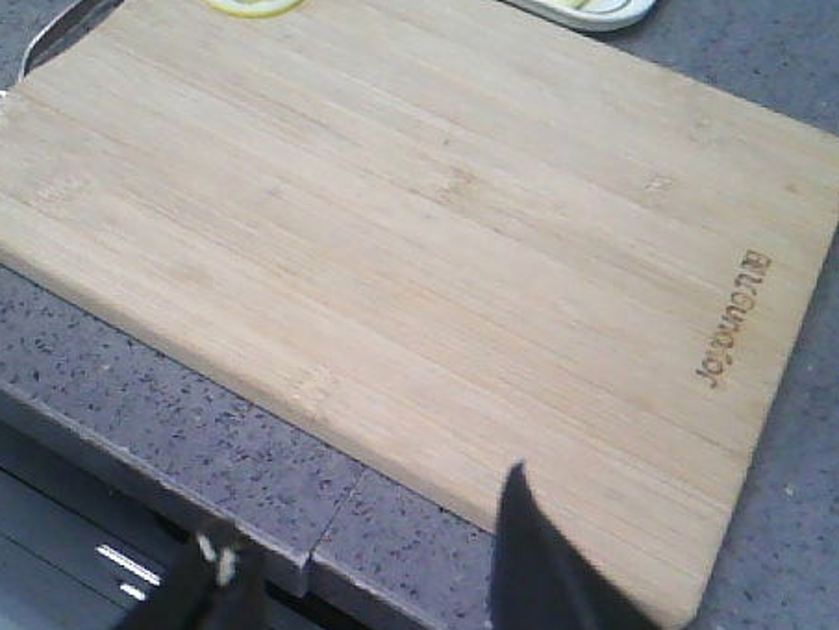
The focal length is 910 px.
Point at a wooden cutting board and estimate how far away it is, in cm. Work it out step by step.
Location: (475, 241)
Edge pixels: (97, 30), (773, 392)
Span in the image = √((773 - 97)² + (392 - 30)²) = 767 px
Real span ≈ 32.0 cm
Distance from the camera = focal length × real span / span in the image = 910 × 32.0 / 767 = 38.0 cm
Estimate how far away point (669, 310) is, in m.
0.35
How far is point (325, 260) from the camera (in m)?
0.35
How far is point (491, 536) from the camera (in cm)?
10.3
